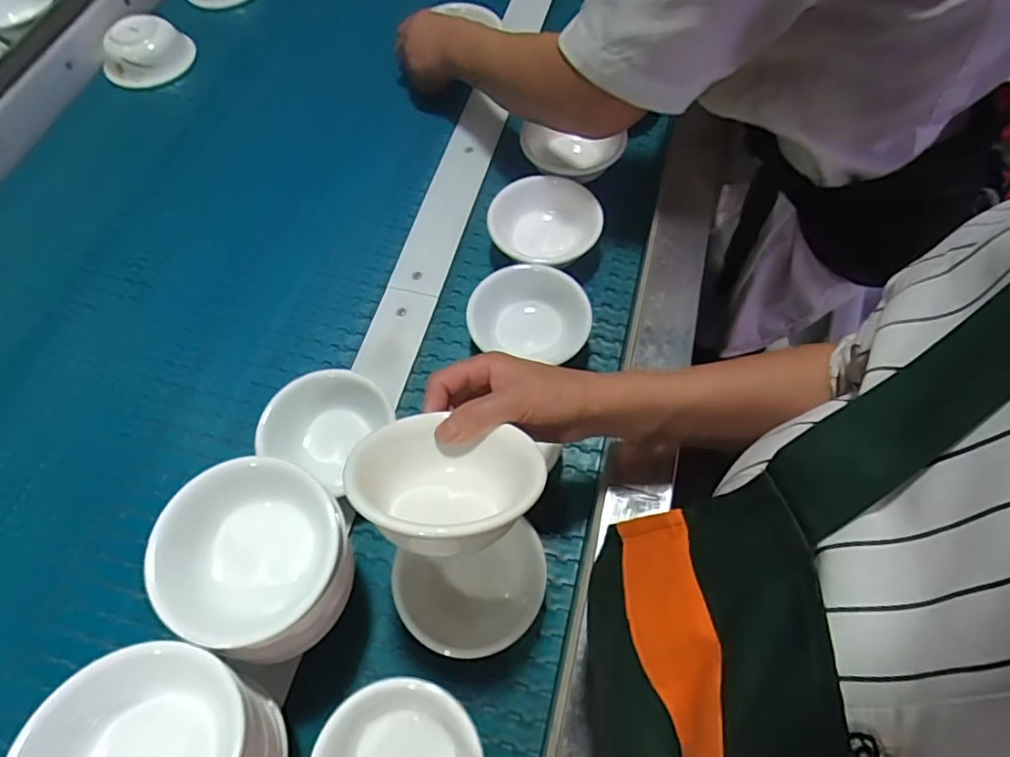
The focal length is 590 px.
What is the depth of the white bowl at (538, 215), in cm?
60.8
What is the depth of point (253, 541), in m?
0.350
